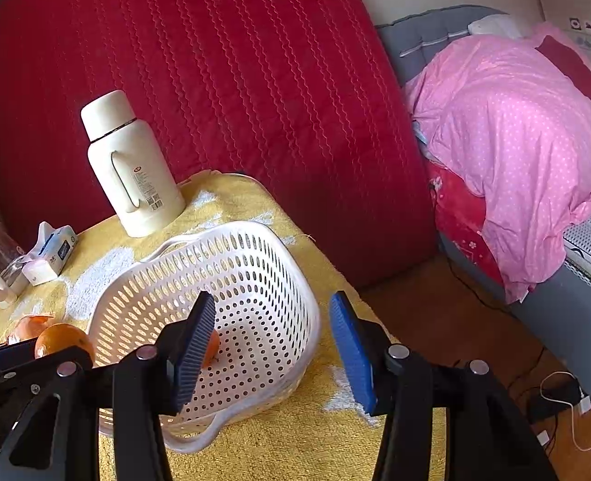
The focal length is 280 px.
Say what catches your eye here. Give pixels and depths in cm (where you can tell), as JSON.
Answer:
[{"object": "basket", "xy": [254, 257], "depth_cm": 23.7}, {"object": "held orange", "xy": [64, 340], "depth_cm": 10.6}, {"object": "small orange", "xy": [212, 347]}]

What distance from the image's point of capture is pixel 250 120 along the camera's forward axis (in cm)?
88.0

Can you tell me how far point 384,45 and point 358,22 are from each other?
0.921 feet

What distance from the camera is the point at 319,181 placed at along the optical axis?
97.8cm

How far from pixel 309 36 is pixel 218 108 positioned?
433mm

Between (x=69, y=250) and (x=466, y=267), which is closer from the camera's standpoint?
(x=69, y=250)

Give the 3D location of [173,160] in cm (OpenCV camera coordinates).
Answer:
(-40.9, -27.0, 85.9)

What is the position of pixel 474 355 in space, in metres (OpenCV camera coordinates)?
(0.616, 0.391, 0.762)

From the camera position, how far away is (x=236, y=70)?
819 millimetres

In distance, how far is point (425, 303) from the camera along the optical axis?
101.2 cm

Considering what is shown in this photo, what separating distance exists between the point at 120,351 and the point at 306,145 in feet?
2.881

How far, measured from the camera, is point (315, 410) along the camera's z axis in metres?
0.168

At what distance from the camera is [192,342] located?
0.289 ft

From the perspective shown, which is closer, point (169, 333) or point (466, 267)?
point (169, 333)

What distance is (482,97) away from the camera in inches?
27.42

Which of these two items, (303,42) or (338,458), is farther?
(303,42)

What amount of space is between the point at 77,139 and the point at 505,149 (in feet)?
4.677

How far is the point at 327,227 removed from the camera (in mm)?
1036
